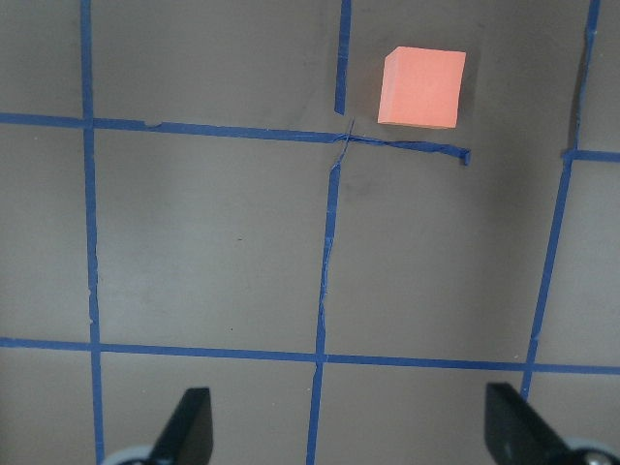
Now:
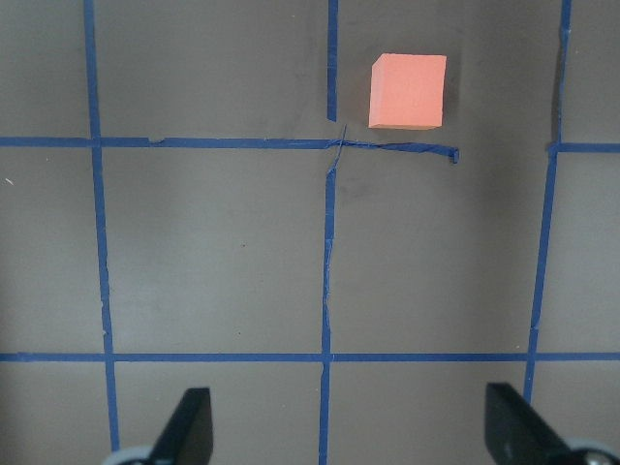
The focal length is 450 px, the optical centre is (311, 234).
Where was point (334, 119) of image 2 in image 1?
[342, 112]
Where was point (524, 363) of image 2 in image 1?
[521, 373]
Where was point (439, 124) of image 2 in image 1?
[453, 124]
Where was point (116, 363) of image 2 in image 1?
[102, 353]
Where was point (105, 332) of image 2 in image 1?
[91, 321]
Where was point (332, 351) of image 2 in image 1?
[326, 351]
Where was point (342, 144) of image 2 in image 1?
[348, 139]
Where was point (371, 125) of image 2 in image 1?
[380, 121]
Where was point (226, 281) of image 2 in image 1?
[220, 275]
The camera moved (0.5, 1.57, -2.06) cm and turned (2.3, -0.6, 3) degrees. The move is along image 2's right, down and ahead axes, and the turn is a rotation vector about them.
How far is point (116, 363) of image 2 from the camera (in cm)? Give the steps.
Match in image 1: (102, 353)
Lens distortion: small
With the camera's turn undone = (102, 353) rotated by (-2.3, 0.6, -3) degrees = (112, 383)
Disparity in y = 383 - 363 = 20 px
Pixels from centre = 383 - 234 = 149 px
Depth = (focal length * move down - pixels from centre * move ahead) / disparity = (450 * 1.57 - 149 * (-2.06)) / 20 = (706.5 - (-306.94)) / 20 = 1013.44 / 20 = 50.7 cm
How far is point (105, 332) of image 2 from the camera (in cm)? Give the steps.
Match in image 1: (91, 321)
Lens distortion: small
With the camera's turn undone = (91, 321) rotated by (-2.3, 0.6, -3) degrees = (100, 351)
Disparity in y = 351 - 332 = 19 px
Pixels from centre = 351 - 234 = 117 px
Depth = (focal length * move down - pixels from centre * move ahead) / disparity = (450 * 1.57 - 117 * (-2.06)) / 19 = (706.5 - (-241.02)) / 19 = 947.52 / 19 = 49.9 cm
